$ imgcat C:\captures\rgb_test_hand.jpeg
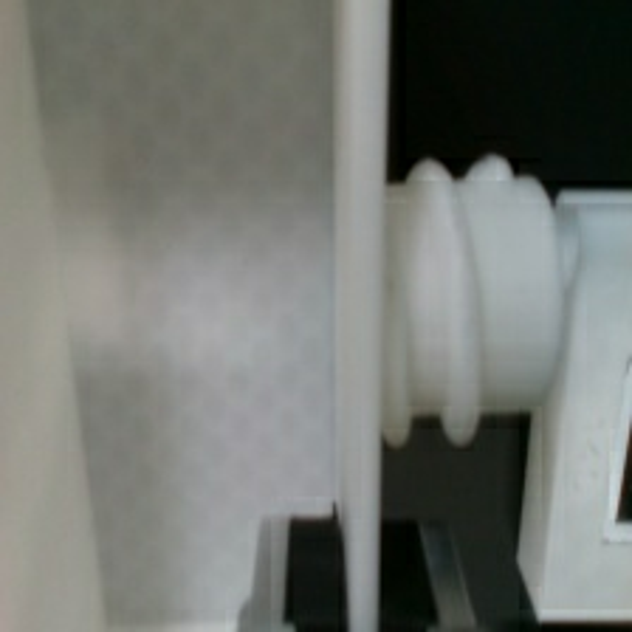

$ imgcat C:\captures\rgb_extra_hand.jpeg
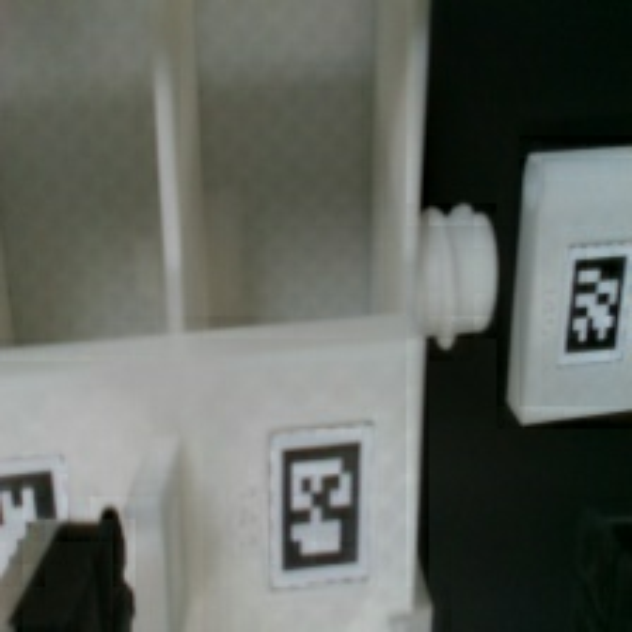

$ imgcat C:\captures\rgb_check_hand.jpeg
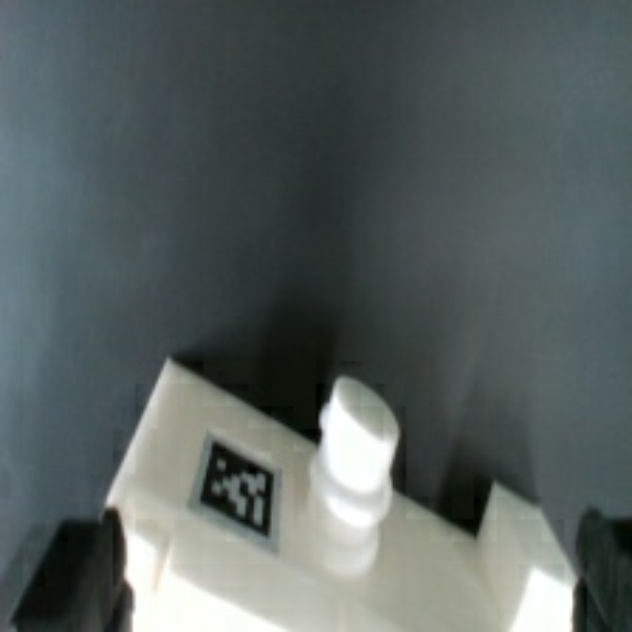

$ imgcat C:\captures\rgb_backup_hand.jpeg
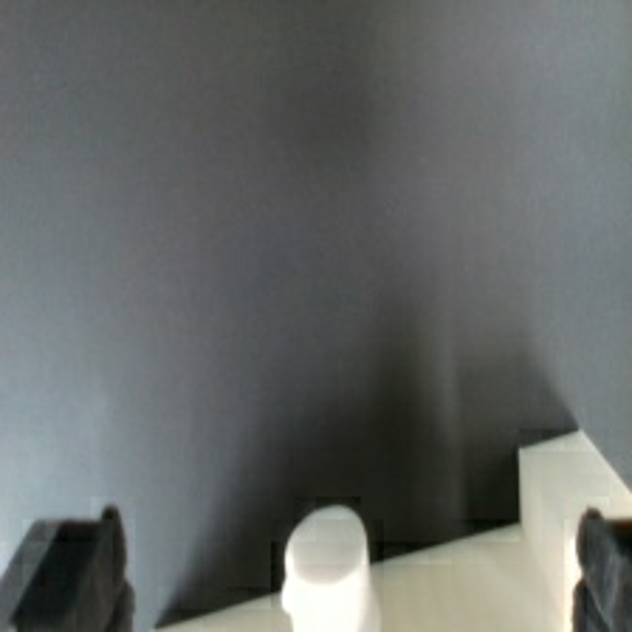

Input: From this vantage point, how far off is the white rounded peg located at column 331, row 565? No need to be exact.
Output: roughly 4 inches
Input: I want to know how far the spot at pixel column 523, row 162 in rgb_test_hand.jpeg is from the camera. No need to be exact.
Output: roughly 4 inches
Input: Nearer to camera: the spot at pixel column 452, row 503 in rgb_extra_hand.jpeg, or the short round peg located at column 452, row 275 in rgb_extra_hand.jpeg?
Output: the short round peg located at column 452, row 275 in rgb_extra_hand.jpeg
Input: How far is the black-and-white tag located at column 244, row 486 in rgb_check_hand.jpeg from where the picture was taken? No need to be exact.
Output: roughly 5 inches
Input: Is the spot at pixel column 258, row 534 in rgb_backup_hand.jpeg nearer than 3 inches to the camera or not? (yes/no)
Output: no
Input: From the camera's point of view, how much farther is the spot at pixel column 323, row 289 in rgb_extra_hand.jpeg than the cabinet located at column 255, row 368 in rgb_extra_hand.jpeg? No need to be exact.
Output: roughly 2 inches
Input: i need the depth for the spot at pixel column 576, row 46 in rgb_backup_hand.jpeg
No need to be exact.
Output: roughly 5 inches
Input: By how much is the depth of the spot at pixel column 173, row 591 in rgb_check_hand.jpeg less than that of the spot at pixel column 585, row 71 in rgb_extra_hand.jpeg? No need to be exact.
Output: 2 inches
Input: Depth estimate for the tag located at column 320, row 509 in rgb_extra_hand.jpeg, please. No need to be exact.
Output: roughly 5 inches
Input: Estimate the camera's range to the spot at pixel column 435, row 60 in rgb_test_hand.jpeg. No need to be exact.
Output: roughly 4 inches
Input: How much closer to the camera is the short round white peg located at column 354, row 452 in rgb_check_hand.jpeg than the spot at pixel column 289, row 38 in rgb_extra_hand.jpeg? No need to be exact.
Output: 1 inch
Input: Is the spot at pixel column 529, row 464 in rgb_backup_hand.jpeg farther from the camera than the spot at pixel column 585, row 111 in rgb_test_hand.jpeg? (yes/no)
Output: yes
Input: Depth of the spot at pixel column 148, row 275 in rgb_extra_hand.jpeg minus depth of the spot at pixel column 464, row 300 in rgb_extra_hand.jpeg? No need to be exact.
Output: roughly 1 inch
